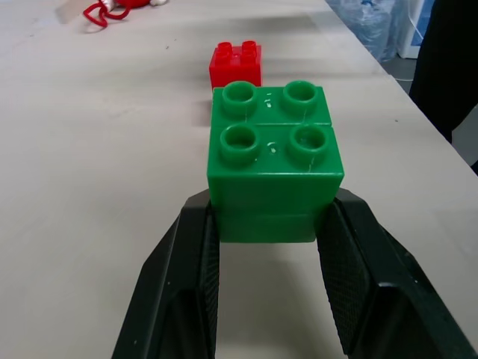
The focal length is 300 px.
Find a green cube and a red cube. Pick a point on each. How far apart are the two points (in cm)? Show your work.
Green cube: pixel (272, 161), depth ≈ 7.4 cm
Red cube: pixel (235, 64), depth ≈ 17.8 cm
Difference across the image ≈ 6.6 cm
Depth difference = 17.8 - 7.4 = 10.4 cm
Straight-line distance = sqrt(difference across the image^2 + depth difference^2) = sqrt(6.6^2 + 10.4^2) = 12.3 cm
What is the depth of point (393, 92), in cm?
20.7
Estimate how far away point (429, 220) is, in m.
0.126
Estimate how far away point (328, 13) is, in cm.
34.0
